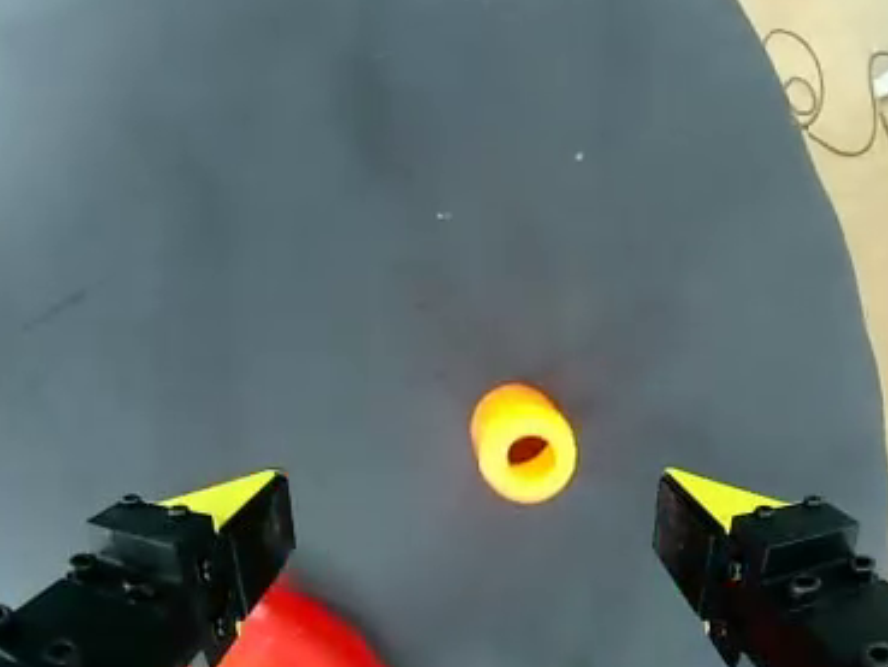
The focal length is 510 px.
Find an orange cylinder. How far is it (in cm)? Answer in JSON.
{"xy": [523, 437], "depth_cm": 14.7}
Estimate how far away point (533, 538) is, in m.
0.18
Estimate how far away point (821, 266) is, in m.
0.19
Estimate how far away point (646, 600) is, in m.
0.18
